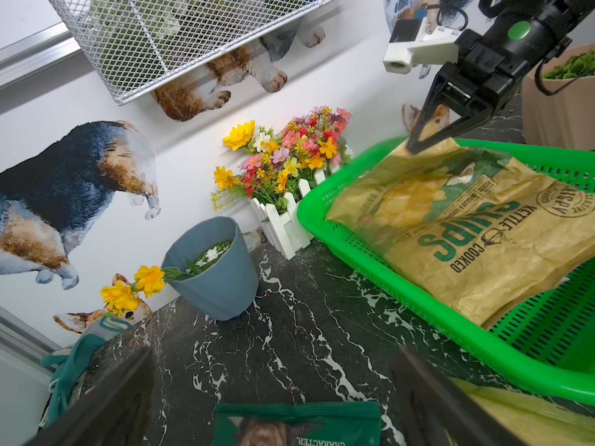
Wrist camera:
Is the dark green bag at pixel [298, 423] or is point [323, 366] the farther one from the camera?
point [323, 366]
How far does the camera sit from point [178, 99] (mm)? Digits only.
395
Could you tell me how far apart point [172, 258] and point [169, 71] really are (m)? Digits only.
0.274
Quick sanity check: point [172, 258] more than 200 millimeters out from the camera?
yes
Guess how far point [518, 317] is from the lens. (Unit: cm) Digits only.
30.3
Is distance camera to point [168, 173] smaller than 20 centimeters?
no
